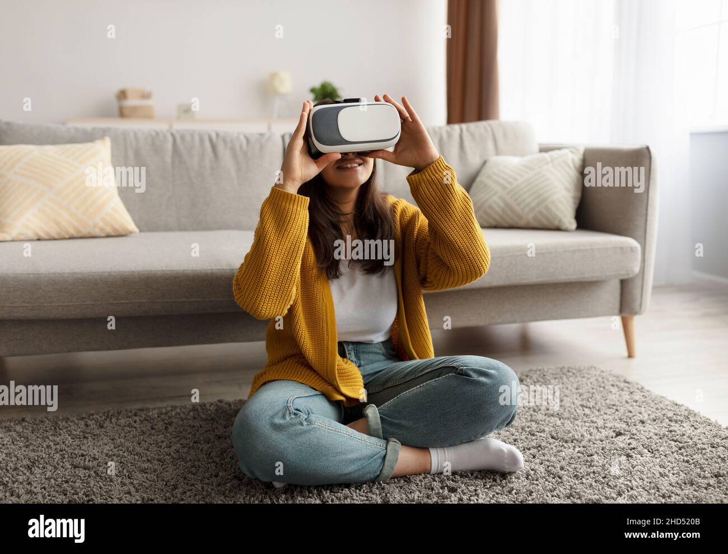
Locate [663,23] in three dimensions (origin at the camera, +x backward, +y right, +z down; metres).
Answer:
(-3.14, 1.39, -1.18)

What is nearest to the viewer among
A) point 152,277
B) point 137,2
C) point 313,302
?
point 313,302

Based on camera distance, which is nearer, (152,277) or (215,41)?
(152,277)

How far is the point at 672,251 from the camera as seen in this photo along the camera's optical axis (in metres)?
3.28

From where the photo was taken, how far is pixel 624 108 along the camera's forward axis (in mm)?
3342

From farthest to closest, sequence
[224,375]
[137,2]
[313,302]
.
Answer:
[137,2] → [224,375] → [313,302]

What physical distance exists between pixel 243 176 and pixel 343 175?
106 centimetres

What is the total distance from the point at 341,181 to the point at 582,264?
3.33ft

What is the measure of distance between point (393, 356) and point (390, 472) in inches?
10.6

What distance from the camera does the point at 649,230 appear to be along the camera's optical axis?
2.14 m

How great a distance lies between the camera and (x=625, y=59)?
3.30m

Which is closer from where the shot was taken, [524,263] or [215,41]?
[524,263]

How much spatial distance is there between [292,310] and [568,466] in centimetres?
64

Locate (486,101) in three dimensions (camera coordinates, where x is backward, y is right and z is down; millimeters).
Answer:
(-4047, 736, -1050)

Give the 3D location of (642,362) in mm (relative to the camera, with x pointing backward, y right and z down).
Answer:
(-2129, 876, 270)

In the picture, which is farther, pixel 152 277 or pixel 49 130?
pixel 49 130

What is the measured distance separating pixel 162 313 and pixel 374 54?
320cm

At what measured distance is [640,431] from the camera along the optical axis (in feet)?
5.08

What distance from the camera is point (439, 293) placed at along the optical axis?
196 cm

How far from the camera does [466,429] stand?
51.0 inches

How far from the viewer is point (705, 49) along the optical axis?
319 cm

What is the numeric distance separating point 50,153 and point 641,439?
184 cm

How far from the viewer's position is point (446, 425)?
4.23ft
